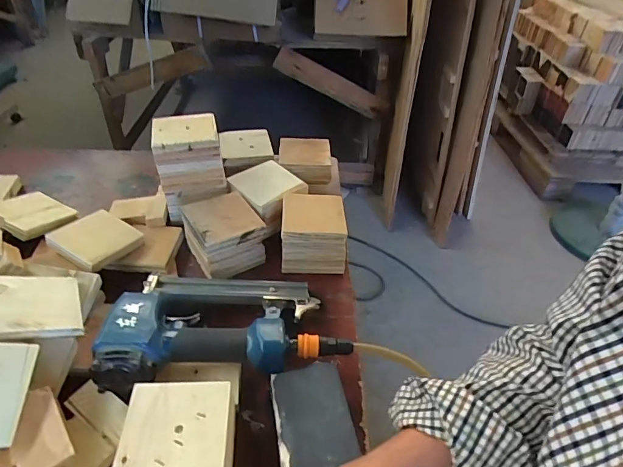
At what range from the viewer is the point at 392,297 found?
1389 millimetres

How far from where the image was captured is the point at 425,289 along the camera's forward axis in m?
1.44

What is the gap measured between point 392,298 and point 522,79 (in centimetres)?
156.3

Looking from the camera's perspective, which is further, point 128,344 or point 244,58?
point 244,58

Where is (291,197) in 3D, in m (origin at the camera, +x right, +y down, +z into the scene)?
(-0.029, -0.052, 0.621)

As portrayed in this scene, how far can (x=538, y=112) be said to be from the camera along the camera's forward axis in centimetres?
220.5

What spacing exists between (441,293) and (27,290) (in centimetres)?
125.0

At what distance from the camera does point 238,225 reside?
0.58m

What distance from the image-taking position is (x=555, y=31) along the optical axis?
2162 mm

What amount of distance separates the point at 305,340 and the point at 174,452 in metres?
0.18

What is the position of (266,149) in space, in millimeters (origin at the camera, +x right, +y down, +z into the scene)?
(-75, -141, 716)

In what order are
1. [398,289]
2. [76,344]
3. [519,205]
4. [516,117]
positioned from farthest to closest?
1. [516,117]
2. [519,205]
3. [398,289]
4. [76,344]

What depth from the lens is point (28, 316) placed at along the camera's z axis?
1.421 feet

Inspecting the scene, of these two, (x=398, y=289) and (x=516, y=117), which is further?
(x=516, y=117)

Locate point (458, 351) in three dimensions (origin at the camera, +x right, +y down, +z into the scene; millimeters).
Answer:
(450, 362, 1307)

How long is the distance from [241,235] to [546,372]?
382mm

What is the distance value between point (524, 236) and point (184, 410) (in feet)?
5.41

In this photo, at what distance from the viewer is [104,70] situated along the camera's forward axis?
4.671 ft

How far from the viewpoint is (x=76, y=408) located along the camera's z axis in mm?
437

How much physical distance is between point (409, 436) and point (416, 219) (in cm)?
151.7

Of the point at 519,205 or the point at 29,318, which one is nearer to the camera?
the point at 29,318

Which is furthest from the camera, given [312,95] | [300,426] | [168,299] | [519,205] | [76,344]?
[519,205]

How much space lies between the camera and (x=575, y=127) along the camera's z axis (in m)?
1.90
